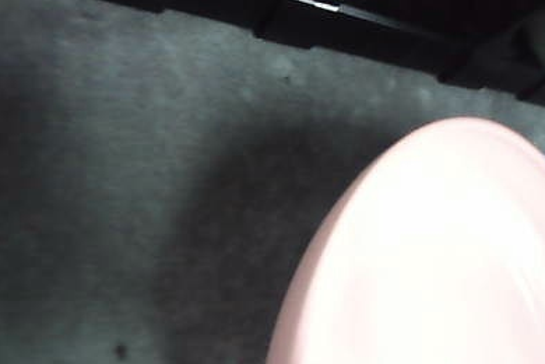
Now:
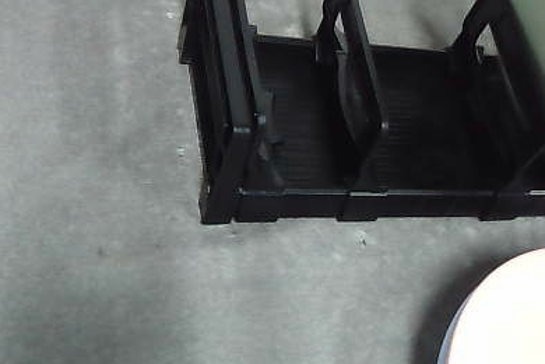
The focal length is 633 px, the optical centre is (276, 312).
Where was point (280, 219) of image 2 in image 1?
[168, 11]
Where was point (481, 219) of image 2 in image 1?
[441, 80]
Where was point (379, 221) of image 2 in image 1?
[313, 52]
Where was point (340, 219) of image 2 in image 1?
[259, 34]
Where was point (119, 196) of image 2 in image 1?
out of view
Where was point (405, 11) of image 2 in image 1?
out of view
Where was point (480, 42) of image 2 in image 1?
out of view
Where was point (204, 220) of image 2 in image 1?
out of view
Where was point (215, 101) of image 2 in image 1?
out of view
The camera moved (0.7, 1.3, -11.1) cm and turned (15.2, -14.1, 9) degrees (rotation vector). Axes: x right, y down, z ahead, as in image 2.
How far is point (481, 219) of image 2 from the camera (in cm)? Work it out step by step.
In image 1: (441, 80)
Lens distortion: small
Without the rotation = (441, 80) rotated by (-15.2, 14.1, -9) degrees = (577, 210)
Disparity in x = 577 − 481 = 96 px
Pixels from centre = 577 − 276 = 301 px
Depth = (focal length × move right − pixels from centre × move ahead) ÷ disparity = (633 × 0.7 − 301 × (-11.1)) ÷ 96 = (443.1 − (-3341.1)) ÷ 96 = 3784.2 ÷ 96 = 39.4 cm
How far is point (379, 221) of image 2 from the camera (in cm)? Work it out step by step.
In image 1: (313, 52)
Lens distortion: small
Without the rotation = (313, 52) rotated by (-15.2, 14.1, -9) degrees = (439, 213)
Disparity in x = 439 − 379 = 60 px
Pixels from centre = 439 − 276 = 163 px
Depth = (focal length × move right − pixels from centre × move ahead) ÷ disparity = (633 × 0.7 − 163 × (-11.1)) ÷ 60 = (443.1 − (-1809.3)) ÷ 60 = 2252.4 ÷ 60 = 37.5 cm
